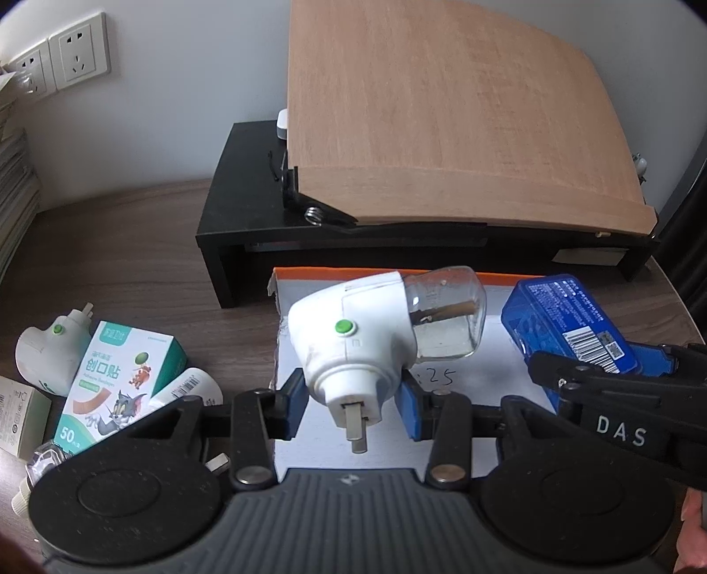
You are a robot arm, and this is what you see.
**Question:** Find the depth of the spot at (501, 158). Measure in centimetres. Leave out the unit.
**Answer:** 22.0

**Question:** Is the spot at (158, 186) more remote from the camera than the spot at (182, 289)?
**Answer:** Yep.

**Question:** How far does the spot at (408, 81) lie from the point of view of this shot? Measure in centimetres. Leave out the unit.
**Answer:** 21.1

